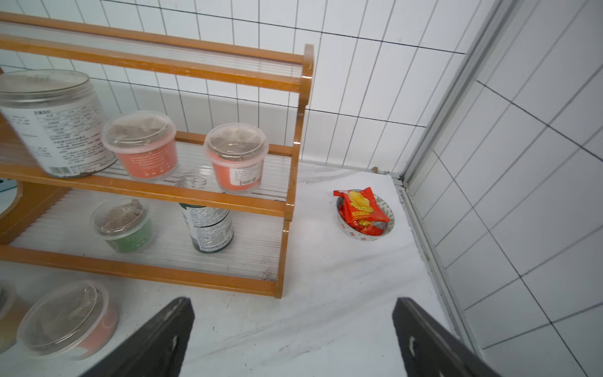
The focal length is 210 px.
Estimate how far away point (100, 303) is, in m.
0.27
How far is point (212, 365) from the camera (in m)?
0.28
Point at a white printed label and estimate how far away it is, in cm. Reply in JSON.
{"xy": [57, 131], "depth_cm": 23.4}
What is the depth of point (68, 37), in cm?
23.7
